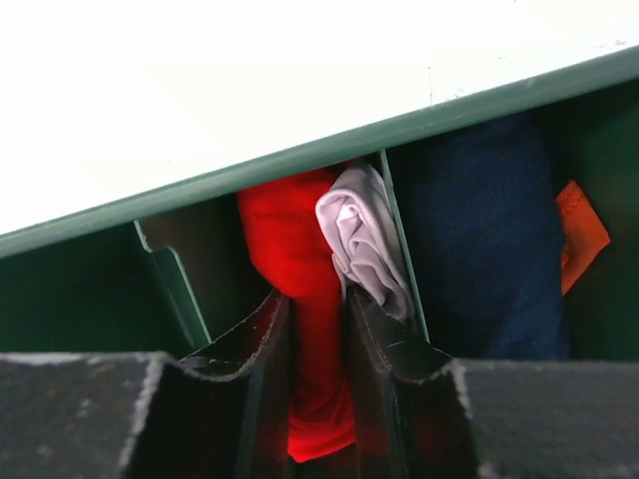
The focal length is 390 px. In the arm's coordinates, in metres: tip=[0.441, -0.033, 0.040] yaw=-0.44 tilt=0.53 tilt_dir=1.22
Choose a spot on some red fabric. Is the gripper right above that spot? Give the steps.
Red fabric: at (290, 249)
Going straight down, the gripper lands at: (320, 286)
Gap right in the picture: about -0.007 m
Gap up in the picture: about 0.024 m
Picture right, in the arm's axes = (cos(yaw), sin(yaw)) = (cos(-0.44), sin(-0.44)) = (0.905, -0.426)
Picture up, in the arm's axes = (-sin(yaw), cos(yaw)) = (0.426, 0.905)
Move = gap right * picture right + gap up * picture up = -0.007 * (0.905, -0.426) + 0.024 * (0.426, 0.905) = (0.004, 0.025) m
Goal = tip + move = (0.441, -0.033) + (0.004, 0.025) = (0.445, -0.008) m
Length of the move = sqrt(0.004^2 + 0.025^2) = 0.025 m
Lined up (within 0.02 m)? 0.025 >= 0.02, so no
